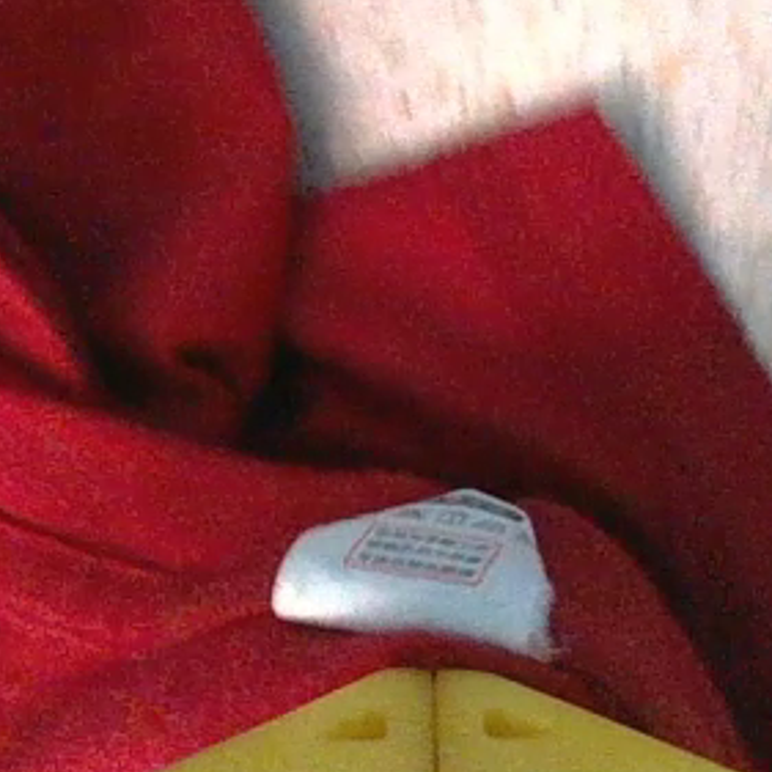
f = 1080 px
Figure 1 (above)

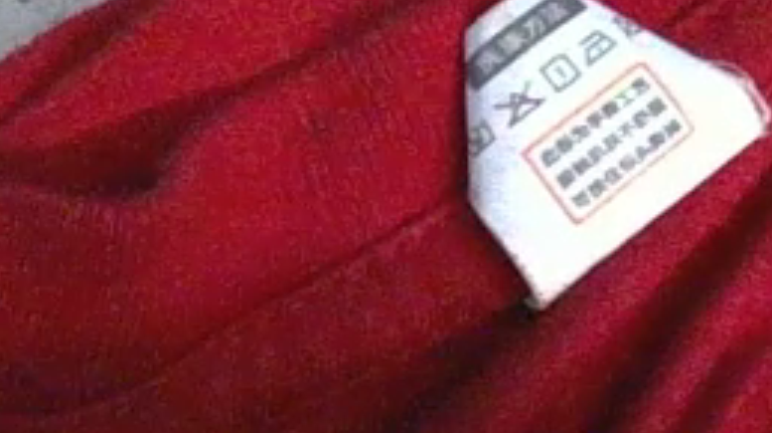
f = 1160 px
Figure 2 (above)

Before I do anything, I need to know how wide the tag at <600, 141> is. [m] approx. 0.022 meters
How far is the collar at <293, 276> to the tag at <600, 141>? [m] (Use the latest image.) approx. 0.029 meters
